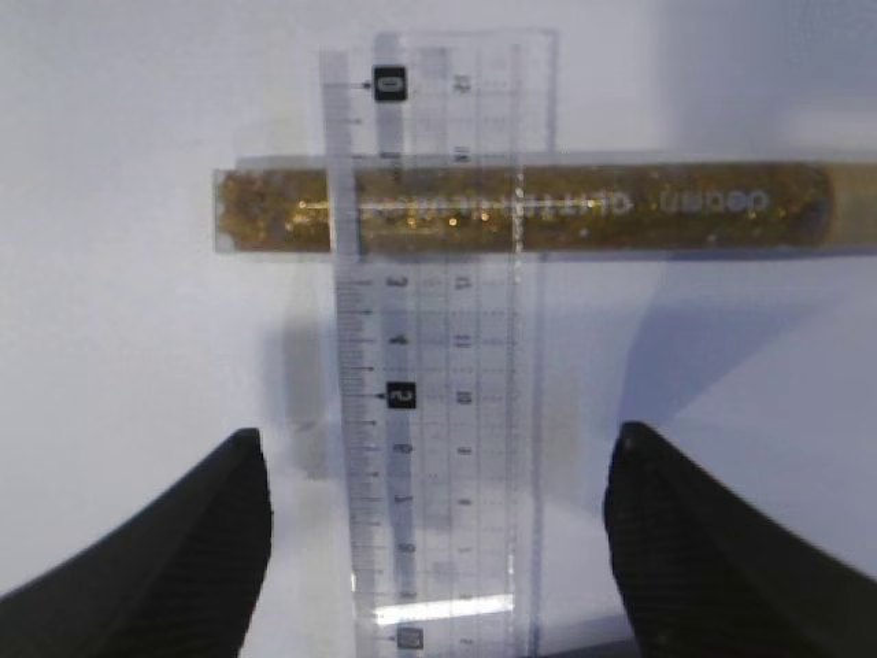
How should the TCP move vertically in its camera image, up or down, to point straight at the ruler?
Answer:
up
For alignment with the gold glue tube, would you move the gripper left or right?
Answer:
right
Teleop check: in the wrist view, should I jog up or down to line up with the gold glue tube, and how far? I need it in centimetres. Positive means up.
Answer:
4.3
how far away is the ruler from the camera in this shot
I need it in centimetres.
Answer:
11.2
